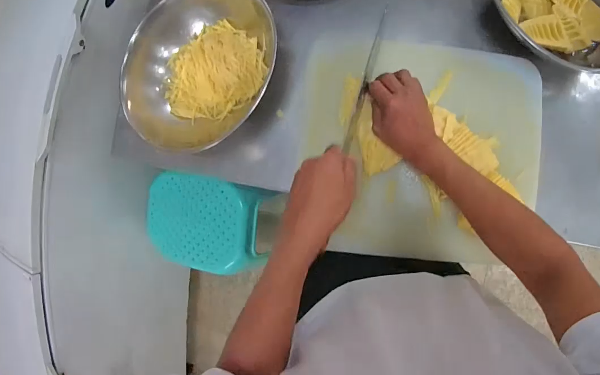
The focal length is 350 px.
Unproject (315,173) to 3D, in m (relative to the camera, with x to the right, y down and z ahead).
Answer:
(0.016, -0.015, 0.370)

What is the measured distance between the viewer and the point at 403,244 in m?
0.465

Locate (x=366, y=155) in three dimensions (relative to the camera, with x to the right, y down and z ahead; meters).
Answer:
(0.100, -0.048, 0.516)

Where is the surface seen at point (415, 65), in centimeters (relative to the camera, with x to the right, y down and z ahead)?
(17.5, -19.2, 49.7)

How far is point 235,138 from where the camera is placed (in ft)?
2.109

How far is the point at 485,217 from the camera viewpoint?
36.4cm

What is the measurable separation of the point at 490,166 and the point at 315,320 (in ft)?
1.106

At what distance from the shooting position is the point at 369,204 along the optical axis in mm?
501

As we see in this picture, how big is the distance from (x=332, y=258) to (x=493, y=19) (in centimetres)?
52.3

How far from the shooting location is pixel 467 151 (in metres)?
0.469

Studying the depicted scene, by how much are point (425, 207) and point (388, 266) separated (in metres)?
0.101

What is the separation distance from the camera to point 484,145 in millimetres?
465

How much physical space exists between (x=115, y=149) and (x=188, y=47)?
297mm

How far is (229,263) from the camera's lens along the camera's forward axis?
0.911 metres

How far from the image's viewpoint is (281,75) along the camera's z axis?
594 mm

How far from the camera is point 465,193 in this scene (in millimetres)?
389

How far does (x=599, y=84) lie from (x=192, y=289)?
5.415 ft
